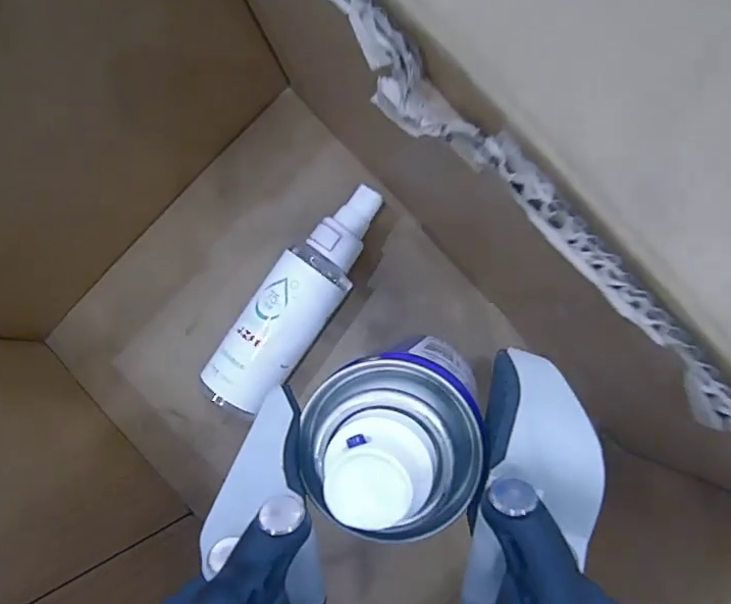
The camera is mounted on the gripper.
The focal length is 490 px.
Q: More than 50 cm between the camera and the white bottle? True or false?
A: false
